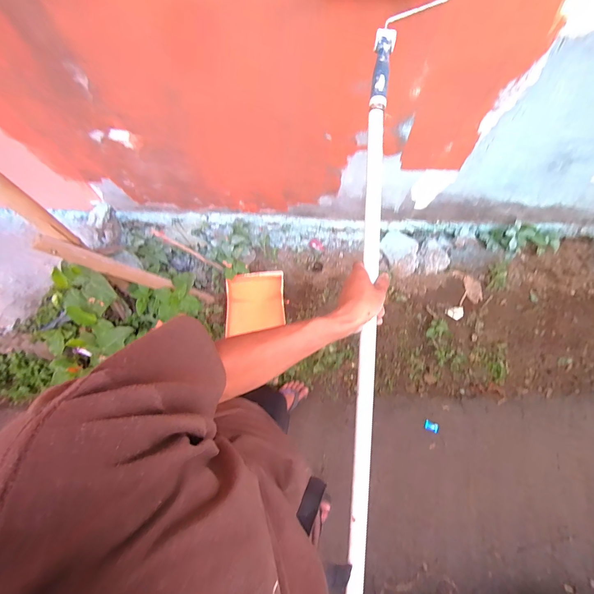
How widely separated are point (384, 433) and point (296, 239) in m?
1.027

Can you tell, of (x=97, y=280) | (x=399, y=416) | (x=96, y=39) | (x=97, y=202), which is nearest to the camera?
(x=96, y=39)

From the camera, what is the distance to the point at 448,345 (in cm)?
150.2

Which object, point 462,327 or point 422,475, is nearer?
point 422,475

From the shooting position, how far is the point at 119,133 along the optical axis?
1179 mm

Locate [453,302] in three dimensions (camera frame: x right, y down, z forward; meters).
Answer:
(0.765, 0.027, 1.577)

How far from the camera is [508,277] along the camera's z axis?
159.2 cm

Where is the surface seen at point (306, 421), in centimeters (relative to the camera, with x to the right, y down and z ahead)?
(4.5, 58.3, 151.4)

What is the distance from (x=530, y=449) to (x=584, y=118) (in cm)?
127.3

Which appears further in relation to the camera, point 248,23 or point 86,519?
point 248,23

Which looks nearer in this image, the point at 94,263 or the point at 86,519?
the point at 86,519

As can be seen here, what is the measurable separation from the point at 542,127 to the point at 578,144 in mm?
186

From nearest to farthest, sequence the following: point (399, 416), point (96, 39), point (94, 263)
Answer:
point (96, 39) < point (94, 263) < point (399, 416)

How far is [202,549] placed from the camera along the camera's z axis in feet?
0.605

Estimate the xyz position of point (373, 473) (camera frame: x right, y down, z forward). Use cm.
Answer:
(33.1, 76.3, 139.6)

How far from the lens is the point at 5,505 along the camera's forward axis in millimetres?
129

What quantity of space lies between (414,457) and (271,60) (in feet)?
5.206

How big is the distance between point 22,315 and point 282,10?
176.7 centimetres

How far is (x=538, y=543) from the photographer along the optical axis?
4.178 ft

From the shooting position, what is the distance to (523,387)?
1454 millimetres

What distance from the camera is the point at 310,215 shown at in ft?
5.305

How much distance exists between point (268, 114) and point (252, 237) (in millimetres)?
620

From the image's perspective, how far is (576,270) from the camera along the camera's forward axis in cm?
157.7
